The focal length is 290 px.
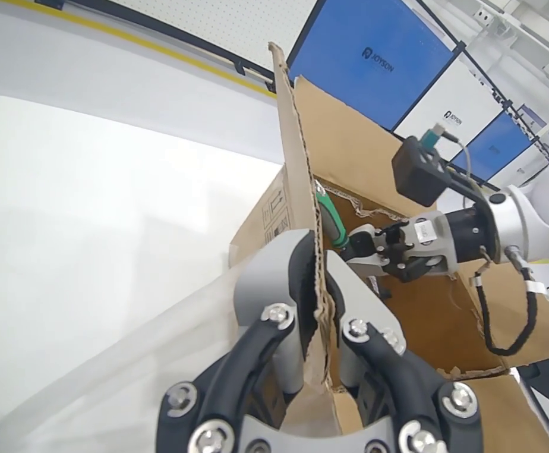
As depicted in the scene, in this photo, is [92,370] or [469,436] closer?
[469,436]

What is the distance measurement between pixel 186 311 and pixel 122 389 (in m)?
0.100

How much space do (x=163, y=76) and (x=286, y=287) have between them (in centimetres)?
207.4

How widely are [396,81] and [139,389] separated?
307.4 centimetres

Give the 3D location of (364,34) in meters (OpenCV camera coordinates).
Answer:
(0.708, -1.528, 2.273)

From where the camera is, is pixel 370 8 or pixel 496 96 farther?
pixel 496 96

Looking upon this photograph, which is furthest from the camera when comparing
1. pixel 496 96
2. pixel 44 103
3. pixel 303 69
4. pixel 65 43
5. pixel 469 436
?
pixel 496 96

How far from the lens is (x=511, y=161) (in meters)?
3.869

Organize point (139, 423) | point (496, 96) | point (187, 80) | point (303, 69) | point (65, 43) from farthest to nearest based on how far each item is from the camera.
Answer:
point (496, 96)
point (303, 69)
point (187, 80)
point (65, 43)
point (139, 423)

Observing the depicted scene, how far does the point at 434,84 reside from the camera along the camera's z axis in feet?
8.858

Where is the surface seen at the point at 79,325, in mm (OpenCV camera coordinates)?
(-191, 97, 291)

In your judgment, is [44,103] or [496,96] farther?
[496,96]

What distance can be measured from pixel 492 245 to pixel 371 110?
9.654ft

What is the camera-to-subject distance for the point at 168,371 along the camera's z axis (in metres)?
0.295

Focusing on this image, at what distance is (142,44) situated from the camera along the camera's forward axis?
76.90 inches

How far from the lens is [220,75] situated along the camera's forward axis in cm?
219.1

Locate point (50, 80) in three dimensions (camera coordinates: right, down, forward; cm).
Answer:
(-100.3, -65.0, 141.3)

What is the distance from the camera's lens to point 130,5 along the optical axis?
6.248 ft

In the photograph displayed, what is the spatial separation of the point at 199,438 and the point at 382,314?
0.207 ft

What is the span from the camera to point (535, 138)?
3544mm

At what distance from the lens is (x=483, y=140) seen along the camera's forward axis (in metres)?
3.408

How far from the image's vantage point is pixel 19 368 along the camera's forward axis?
9.83 inches

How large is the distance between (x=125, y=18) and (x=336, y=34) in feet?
4.764
